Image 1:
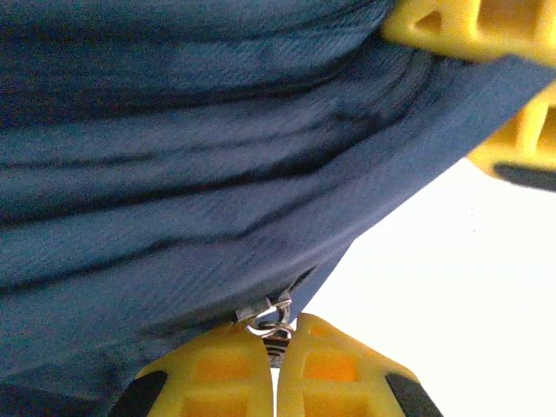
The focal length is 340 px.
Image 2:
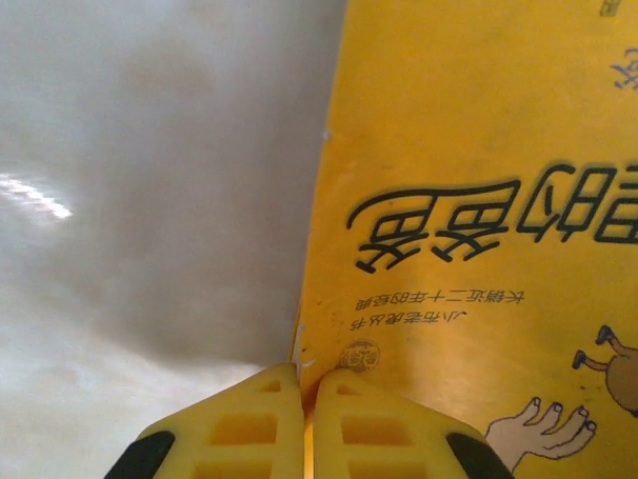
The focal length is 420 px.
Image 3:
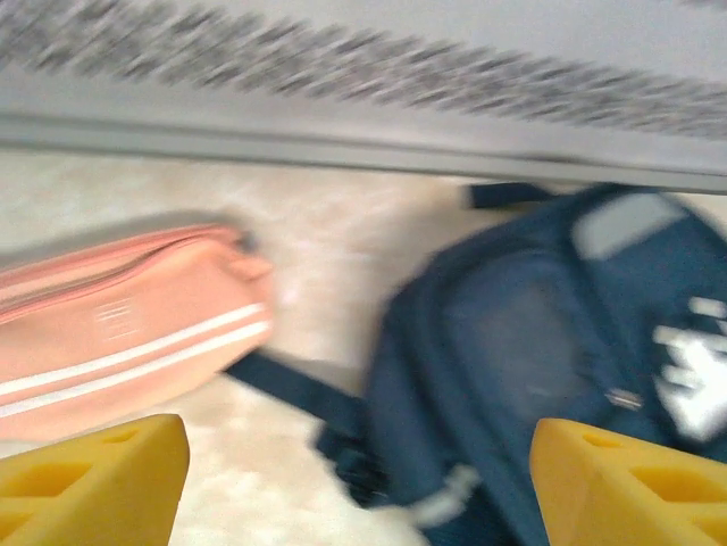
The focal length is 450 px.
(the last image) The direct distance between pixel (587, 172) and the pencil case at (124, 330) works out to 476 mm.
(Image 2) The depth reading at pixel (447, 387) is 100 mm.
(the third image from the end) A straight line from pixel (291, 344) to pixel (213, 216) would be 33 mm long.
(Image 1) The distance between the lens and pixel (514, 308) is 213 mm.
